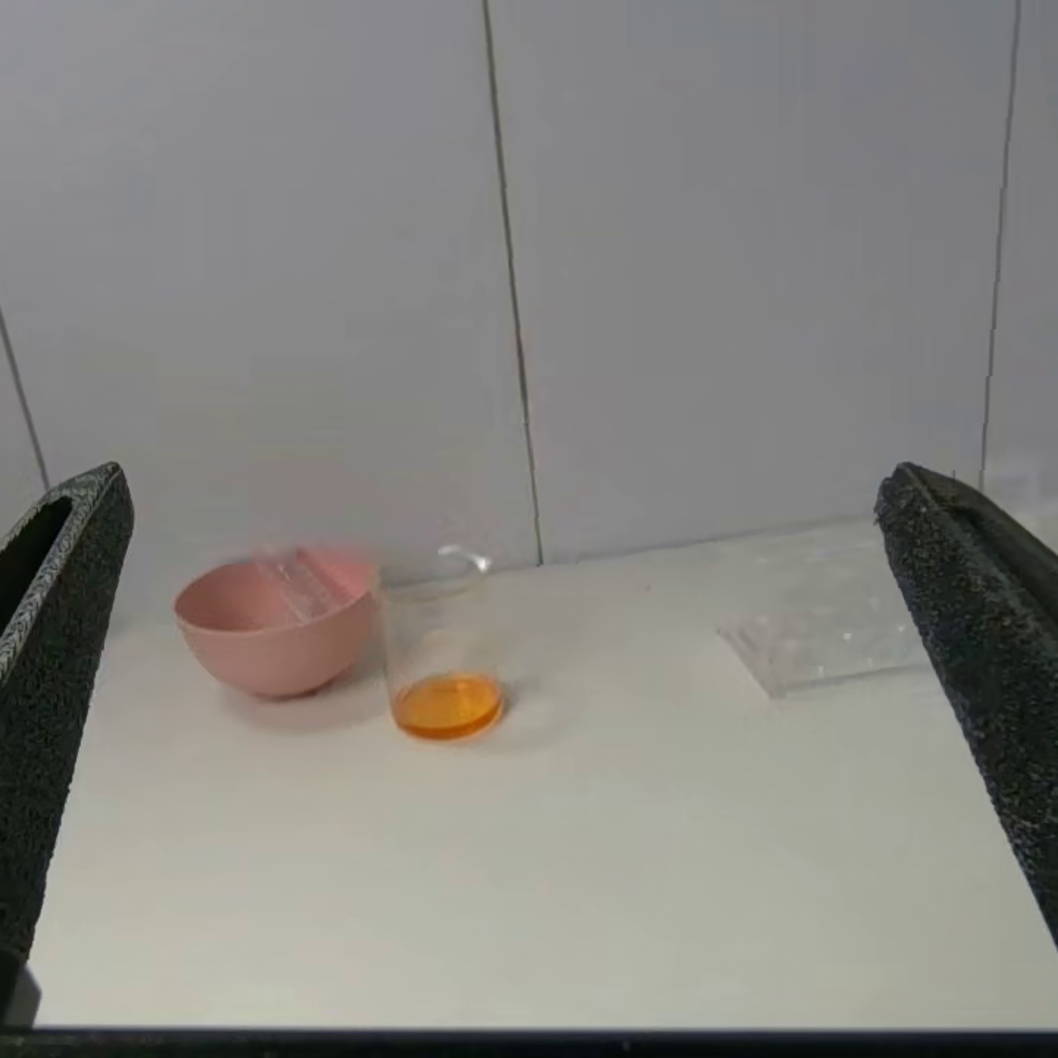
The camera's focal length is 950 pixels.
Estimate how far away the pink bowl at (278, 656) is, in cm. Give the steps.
Physical size ≈ 12.9 cm
Edge pixels: (189, 644), (376, 606)
Size in pixels = sqrt((376 - 189)^2 + (644 - 606)^2) = 191 px
Distance = focal length * physical size / size in pixels = 950 * 12.9 / 191 = 64.2 cm
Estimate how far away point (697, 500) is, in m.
0.83
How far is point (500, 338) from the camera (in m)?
0.77
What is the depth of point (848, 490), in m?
0.83
